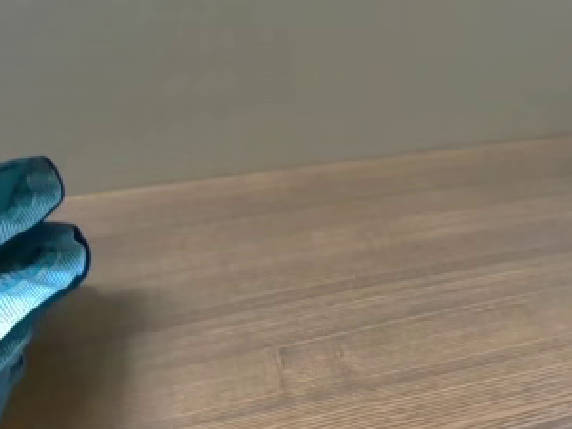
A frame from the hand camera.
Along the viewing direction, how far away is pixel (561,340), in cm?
Roughly 36.4 centimeters.
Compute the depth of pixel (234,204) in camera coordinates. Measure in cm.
Approximately 57.0 centimeters.
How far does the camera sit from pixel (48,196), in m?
I'd estimate 0.389 meters.
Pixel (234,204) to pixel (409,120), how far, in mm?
Looks like 205 millimeters.
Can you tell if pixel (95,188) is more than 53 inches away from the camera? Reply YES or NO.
NO.
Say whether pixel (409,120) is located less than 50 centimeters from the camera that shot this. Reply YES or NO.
NO.
